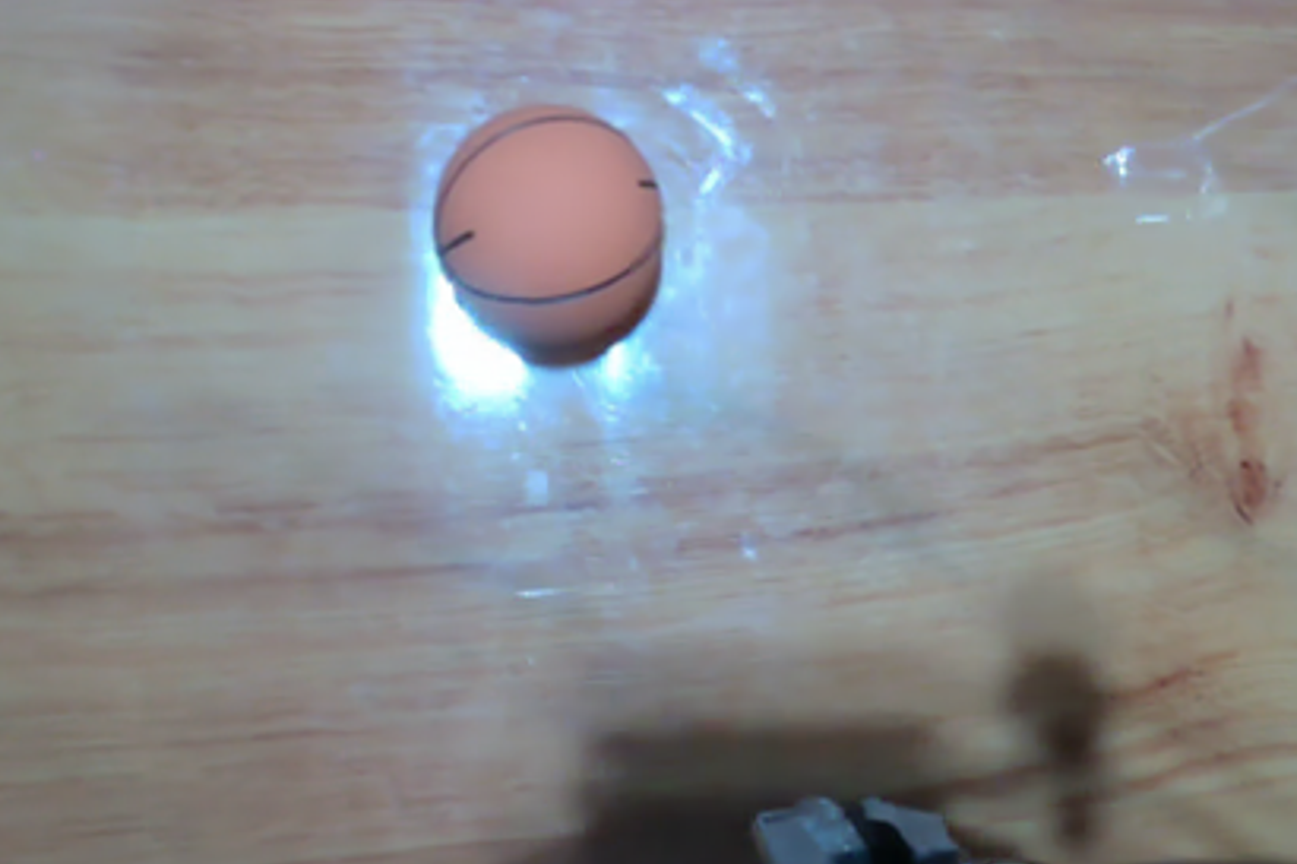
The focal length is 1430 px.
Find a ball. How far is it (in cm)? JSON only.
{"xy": [548, 213], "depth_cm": 34.6}
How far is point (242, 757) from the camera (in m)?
0.406
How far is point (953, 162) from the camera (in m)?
0.401
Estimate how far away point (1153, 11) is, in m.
0.400
